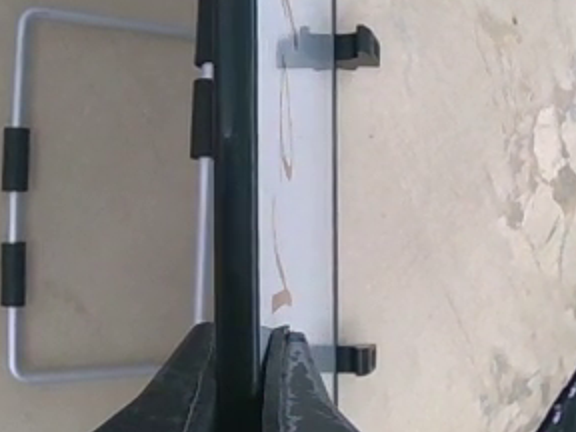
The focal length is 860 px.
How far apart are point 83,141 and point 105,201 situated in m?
0.028

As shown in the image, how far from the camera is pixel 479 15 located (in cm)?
48.5

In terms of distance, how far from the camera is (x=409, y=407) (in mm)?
462

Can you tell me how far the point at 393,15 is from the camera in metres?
0.453

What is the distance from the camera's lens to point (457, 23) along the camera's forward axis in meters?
0.476

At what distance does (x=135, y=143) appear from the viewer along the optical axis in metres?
0.382

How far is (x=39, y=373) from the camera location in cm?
36.2

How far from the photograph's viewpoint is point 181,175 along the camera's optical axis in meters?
0.393

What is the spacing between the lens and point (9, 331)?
1.161 ft

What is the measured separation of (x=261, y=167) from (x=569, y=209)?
0.440m

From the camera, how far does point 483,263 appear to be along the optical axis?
0.488m

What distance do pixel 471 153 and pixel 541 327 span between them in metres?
0.116

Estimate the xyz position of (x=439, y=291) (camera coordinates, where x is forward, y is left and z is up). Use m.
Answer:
(0.472, -0.083, -0.041)

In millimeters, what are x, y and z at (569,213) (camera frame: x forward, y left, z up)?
(524, -172, 2)

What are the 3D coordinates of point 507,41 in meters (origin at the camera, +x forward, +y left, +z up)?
(0.496, -0.127, 0.102)

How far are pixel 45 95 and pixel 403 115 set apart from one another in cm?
19.0

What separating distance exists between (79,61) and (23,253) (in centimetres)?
8.5
